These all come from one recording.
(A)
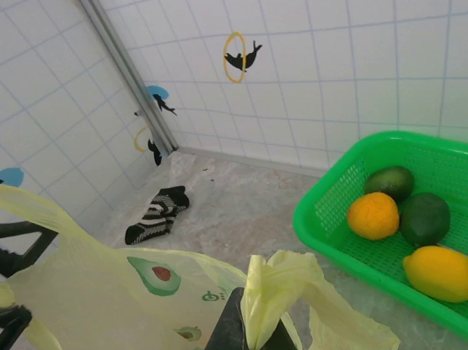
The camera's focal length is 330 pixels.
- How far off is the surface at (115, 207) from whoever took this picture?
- 821 mm
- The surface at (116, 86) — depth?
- 835 mm
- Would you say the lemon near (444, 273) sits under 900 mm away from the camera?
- yes
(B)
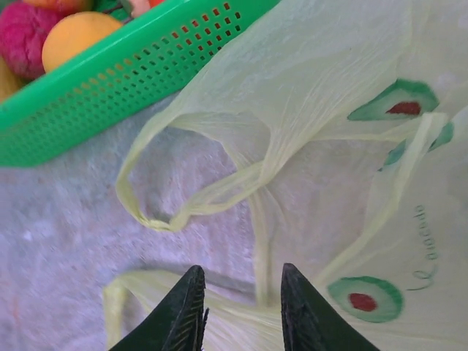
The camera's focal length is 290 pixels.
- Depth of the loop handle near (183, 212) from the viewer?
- 227 mm
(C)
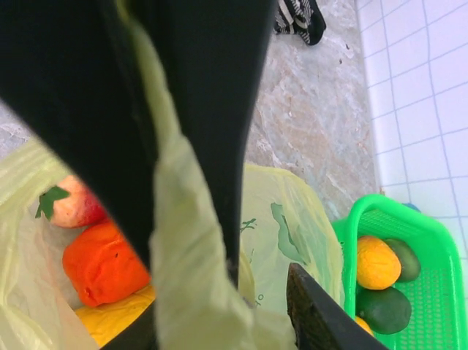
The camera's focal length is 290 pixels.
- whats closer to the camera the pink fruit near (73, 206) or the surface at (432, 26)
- the pink fruit near (73, 206)
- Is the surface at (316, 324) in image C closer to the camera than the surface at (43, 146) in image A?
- yes
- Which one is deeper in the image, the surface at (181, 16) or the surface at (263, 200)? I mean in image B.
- the surface at (263, 200)
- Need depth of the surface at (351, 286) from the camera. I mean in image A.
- 470 mm
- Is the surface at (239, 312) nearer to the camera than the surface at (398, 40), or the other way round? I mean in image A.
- the surface at (239, 312)
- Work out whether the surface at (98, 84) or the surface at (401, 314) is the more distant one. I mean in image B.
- the surface at (98, 84)
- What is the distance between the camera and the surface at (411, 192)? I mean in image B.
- 175 mm
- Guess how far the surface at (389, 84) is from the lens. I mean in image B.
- 191 mm
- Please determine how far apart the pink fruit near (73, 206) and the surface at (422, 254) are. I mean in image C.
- 514 mm
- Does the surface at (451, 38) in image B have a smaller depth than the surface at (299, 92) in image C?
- yes
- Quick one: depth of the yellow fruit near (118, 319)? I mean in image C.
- 239 mm
